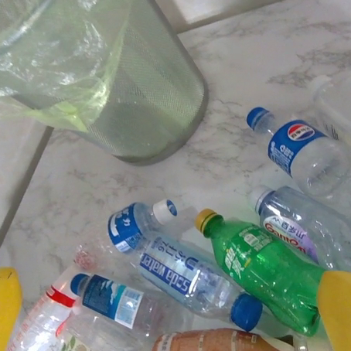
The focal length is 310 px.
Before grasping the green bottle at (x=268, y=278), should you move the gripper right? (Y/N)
Y
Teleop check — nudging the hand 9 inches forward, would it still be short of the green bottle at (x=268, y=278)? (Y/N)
N
